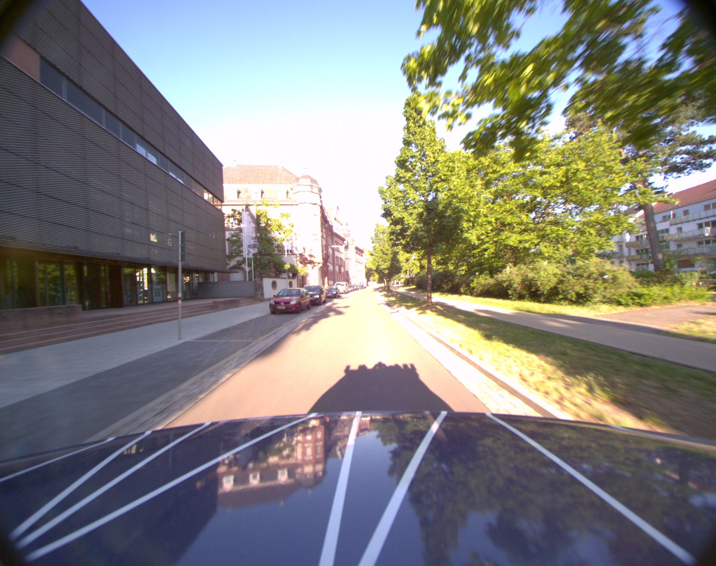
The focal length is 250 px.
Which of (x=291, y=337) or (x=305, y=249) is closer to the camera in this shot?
(x=291, y=337)

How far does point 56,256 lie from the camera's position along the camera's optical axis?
34.2 ft

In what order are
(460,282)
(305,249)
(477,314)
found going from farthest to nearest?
(305,249) → (460,282) → (477,314)

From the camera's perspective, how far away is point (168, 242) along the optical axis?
700 inches

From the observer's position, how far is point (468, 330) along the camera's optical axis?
25.3 feet

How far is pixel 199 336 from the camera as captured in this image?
844 cm

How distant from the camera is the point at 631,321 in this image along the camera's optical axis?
24.9 ft

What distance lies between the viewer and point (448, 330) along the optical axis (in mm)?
8032

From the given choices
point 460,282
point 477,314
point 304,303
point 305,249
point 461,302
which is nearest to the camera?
point 477,314

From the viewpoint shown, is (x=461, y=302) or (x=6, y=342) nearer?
(x=6, y=342)

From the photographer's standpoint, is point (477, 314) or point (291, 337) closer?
point (291, 337)

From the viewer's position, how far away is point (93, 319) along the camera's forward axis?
391 inches

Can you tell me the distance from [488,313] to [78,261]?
19991mm

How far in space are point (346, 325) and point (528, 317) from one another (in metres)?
6.95

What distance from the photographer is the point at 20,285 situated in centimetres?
956

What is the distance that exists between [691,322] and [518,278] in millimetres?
6521

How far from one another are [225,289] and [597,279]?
25461 millimetres

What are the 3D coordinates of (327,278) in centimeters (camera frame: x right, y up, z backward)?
(-599, 144, -4768)

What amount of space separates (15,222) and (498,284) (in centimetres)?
2242

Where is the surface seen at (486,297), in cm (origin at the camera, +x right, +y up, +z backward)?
(896, -85, -1770)

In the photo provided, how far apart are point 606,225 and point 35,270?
78.4ft

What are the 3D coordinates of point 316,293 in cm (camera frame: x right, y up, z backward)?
(-330, -57, -1916)

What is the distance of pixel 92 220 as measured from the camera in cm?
1198
